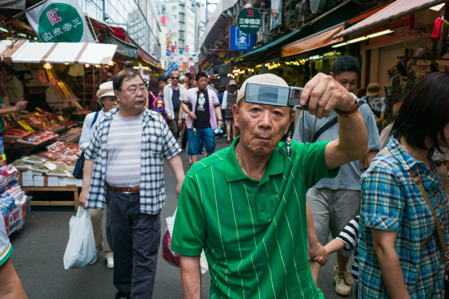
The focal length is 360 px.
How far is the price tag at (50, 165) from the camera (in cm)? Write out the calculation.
Edge pixels: (43, 162), (55, 168)
True span: about 20.9 cm
Span in the image = sqrt((55 - 43)^2 + (168 - 162)^2) = 13 px
Depth = focal length * true span / span in the image = 360 * 20.9 / 13 = 578.8 cm
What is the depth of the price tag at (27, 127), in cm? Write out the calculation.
Edge pixels: (19, 120), (32, 132)
True span: about 33.1 cm
Span in the image = sqrt((32 - 19)^2 + (132 - 120)^2) = 18 px
Depth = focal length * true span / span in the image = 360 * 33.1 / 18 = 662.0 cm
